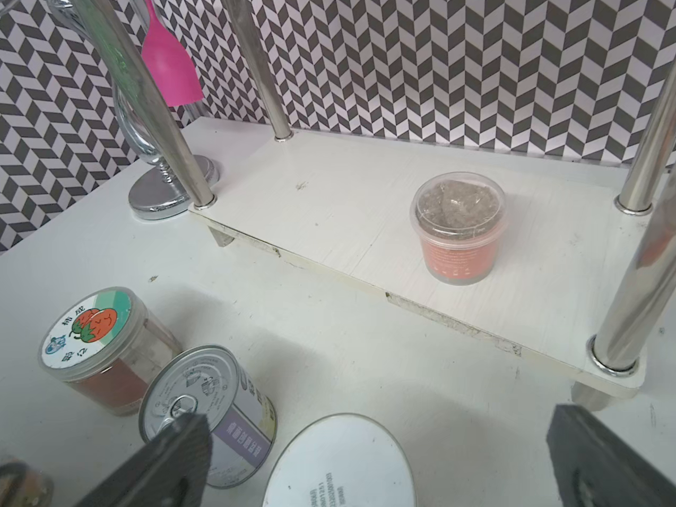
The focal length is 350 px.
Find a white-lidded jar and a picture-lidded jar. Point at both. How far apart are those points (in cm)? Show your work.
White-lidded jar: pixel (339, 475), depth ≈ 19.0 cm
Picture-lidded jar: pixel (106, 345), depth ≈ 29.2 cm
Offset in the image plane ≈ 20.0 cm
Depth offset = 29.2 - 19.0 = 10.2 cm
Distance = sqrt(offset in the image plane^2 + depth offset^2) = sqrt(20.0^2 + 10.2^2) = 22.5 cm
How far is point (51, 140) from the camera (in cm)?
64.6
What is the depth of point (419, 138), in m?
0.59
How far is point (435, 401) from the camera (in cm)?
30.0
